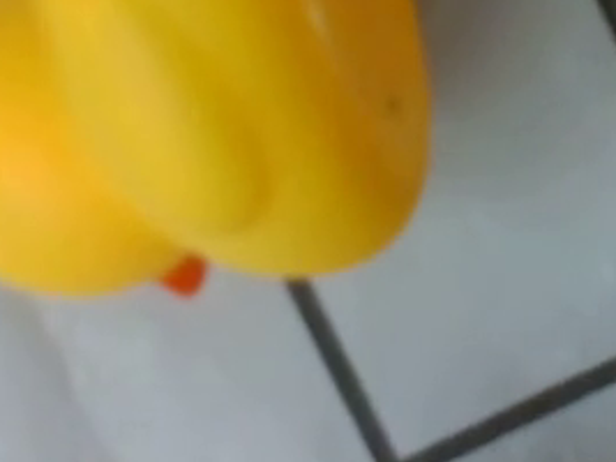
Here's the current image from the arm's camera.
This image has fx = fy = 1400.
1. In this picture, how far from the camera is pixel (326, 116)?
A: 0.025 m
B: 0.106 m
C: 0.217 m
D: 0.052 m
B
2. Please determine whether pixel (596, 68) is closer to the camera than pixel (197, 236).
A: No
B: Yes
A
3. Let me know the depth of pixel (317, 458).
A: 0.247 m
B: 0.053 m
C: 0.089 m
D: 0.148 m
D
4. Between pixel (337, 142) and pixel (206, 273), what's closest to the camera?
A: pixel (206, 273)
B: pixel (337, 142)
B
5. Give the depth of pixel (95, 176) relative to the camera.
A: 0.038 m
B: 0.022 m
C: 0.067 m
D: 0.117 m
D
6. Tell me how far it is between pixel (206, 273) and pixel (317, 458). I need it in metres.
0.023 m
